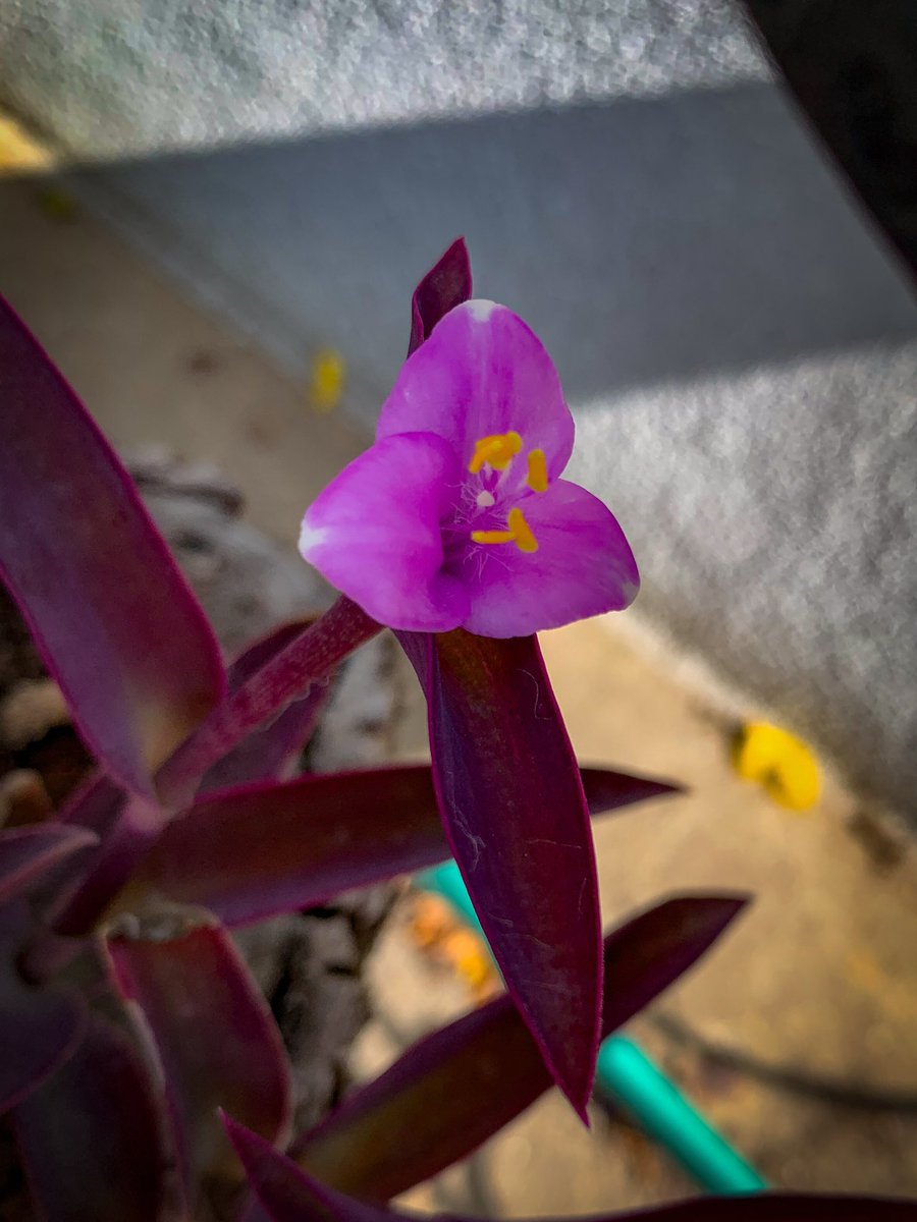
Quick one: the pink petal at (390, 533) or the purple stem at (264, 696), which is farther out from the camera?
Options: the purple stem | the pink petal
the purple stem
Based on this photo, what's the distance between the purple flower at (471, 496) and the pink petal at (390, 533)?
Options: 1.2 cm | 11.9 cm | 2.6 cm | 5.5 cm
1.2 cm
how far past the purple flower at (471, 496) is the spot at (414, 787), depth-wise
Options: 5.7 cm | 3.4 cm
5.7 cm
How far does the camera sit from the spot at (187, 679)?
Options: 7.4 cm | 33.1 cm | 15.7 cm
15.7 cm
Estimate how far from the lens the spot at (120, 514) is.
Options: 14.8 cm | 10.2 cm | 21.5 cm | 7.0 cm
14.8 cm
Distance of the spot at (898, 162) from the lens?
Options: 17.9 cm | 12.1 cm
12.1 cm
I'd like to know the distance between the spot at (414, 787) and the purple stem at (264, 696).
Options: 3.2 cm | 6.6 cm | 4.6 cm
4.6 cm
